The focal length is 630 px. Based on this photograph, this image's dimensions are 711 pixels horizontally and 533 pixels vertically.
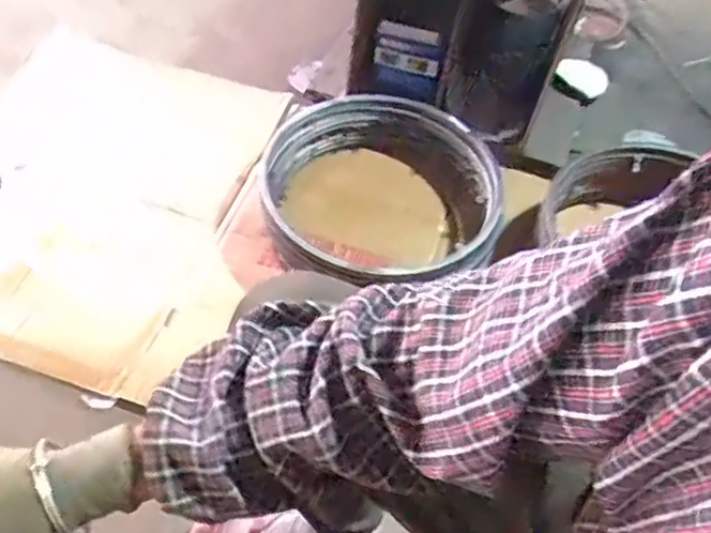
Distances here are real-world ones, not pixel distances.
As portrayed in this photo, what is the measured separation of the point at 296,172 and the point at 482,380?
1054 millimetres

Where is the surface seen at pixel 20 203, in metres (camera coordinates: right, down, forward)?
(-0.641, -0.120, 1.199)

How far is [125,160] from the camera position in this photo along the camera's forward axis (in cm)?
131.7

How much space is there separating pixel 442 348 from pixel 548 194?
34.73 inches

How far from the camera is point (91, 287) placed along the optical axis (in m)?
1.154

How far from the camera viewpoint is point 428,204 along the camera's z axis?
1.287 m

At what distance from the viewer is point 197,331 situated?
0.963 meters

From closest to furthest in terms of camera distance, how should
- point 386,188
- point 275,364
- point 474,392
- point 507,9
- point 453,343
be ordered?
point 474,392
point 453,343
point 275,364
point 386,188
point 507,9

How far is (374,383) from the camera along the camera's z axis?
1.152 ft

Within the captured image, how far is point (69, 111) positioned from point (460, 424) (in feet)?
3.956

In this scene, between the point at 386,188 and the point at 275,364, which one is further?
the point at 386,188

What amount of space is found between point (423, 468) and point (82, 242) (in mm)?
991

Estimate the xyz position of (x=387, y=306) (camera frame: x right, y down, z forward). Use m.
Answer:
(0.020, 0.026, 0.407)

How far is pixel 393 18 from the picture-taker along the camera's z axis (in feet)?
4.017

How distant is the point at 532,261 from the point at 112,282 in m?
0.993

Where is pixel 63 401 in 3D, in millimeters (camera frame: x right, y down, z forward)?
(-430, 200, 920)

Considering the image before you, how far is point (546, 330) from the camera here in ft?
0.847

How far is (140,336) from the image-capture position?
0.992 m

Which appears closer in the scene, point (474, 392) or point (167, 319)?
point (474, 392)

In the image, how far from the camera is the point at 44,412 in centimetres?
92.2

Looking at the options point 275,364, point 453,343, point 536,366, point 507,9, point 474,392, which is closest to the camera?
point 536,366

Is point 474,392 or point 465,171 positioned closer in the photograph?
point 474,392

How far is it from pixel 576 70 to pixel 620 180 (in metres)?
0.438
